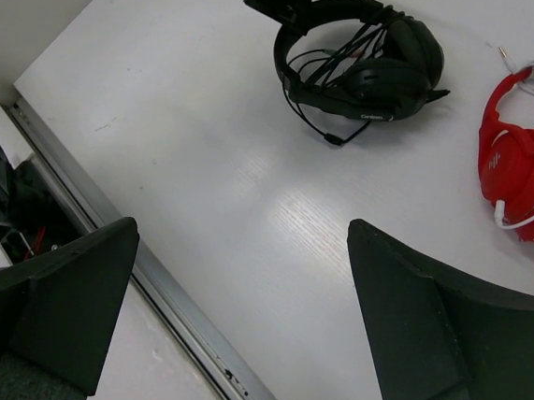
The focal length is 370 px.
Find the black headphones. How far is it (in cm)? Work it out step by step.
Position in the image: (389, 87)
Edges: (285, 91), (430, 30)
Span in the image = √((430 - 285)² + (91 - 30)²) = 157 px
Actual span ≈ 16.2 cm
Distance from the camera = focal length × actual span / span in the image = 370 × 16.2 / 157 = 38.2 cm
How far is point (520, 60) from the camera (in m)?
0.403
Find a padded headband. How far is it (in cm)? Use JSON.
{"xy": [326, 10], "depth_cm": 44.5}
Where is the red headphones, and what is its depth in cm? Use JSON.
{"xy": [512, 160], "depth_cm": 30.8}
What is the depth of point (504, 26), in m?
0.422
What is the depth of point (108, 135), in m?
0.562
